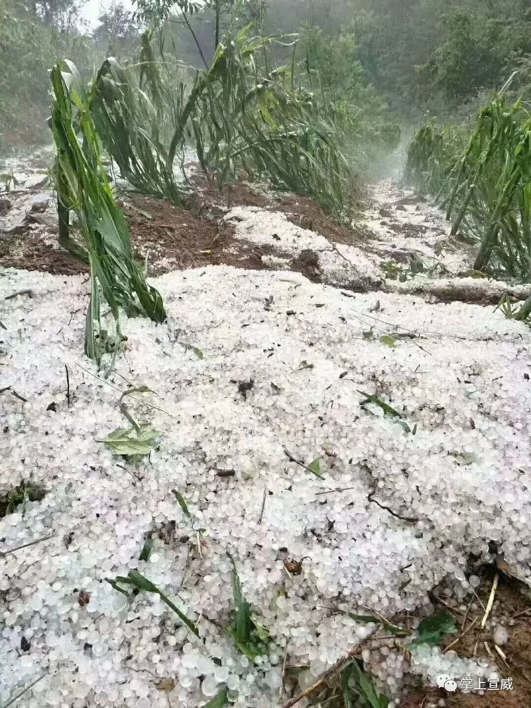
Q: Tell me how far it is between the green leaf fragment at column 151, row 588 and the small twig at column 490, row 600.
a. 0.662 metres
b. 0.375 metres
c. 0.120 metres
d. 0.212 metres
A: b. 0.375 metres
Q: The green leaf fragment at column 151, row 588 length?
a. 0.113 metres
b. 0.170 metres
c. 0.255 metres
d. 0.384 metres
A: a. 0.113 metres
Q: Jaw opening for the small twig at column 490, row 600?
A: 0.006 metres.
